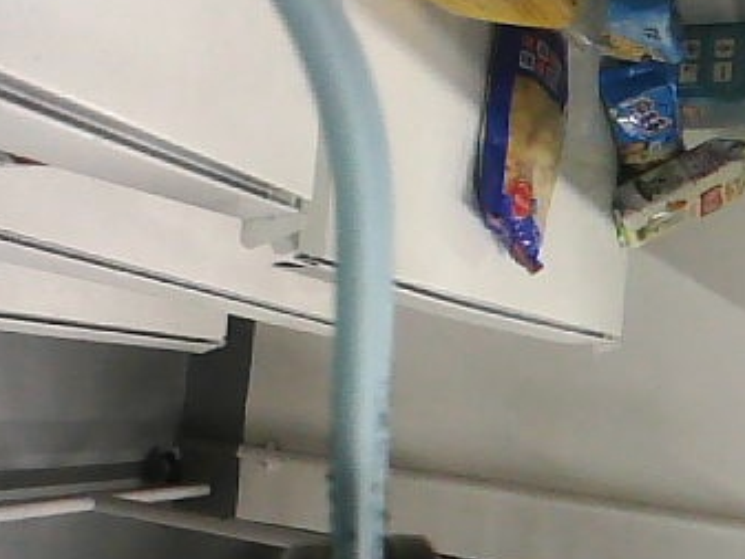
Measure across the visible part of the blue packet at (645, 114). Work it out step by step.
True span ≈ 7.8 cm
Edge pixels: (606, 118), (679, 112)
Span in the image = sqrt((679 - 606)^2 + (118 - 112)^2) = 73 px
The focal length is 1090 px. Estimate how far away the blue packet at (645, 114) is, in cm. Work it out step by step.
Distance from the camera = focal length * true span / span in the image = 1090 * 7.8 / 73 = 116.5 cm
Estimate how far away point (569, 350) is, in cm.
152.6
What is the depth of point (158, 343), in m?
1.427
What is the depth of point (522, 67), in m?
0.761
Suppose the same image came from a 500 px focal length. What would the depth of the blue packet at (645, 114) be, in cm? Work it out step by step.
Distance from the camera = focal length * true span / span in the image = 500 * 7.8 / 73 = 53.4 cm
